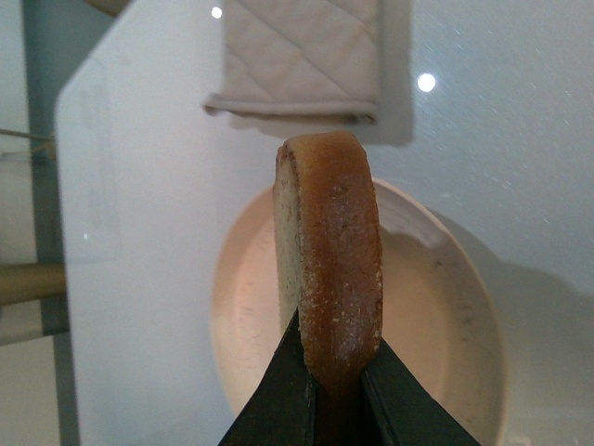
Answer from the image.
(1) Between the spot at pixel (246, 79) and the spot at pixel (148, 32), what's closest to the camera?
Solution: the spot at pixel (246, 79)
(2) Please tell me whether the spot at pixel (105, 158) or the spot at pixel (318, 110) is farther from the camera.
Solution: the spot at pixel (105, 158)
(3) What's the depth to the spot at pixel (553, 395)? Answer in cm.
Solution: about 18.8 cm
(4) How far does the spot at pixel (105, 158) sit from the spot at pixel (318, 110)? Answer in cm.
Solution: about 41.0 cm
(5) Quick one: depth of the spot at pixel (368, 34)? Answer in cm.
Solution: about 22.8 cm
